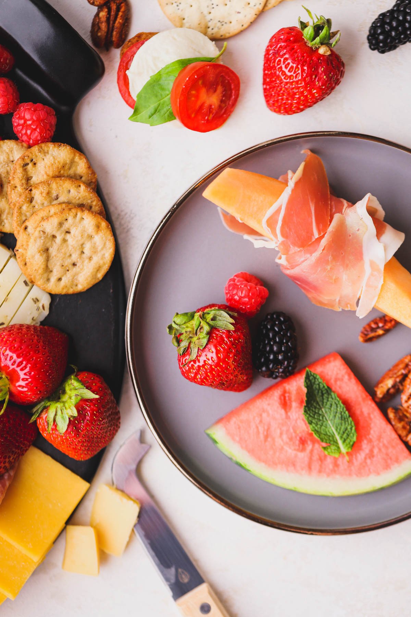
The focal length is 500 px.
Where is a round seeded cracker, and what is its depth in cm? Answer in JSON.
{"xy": [52, 197], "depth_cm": 25.2}
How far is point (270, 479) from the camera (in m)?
0.248
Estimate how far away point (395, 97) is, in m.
0.256
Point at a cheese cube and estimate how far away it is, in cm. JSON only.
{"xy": [113, 518], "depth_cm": 26.8}
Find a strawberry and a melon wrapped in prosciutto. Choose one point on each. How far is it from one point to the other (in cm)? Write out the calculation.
Strawberry: pixel (300, 66), depth ~ 22.9 cm
Melon wrapped in prosciutto: pixel (326, 240), depth ~ 23.1 cm
Offset in the image plane ~ 8.1 cm
Depth offset = 23.1 - 22.9 = 0.2 cm
Total distance = sqrt(offset in the image plane**2 + depth offset**2) = sqrt(8.1**2 + 0.2**2) = 8.1 cm
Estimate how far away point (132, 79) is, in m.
0.251
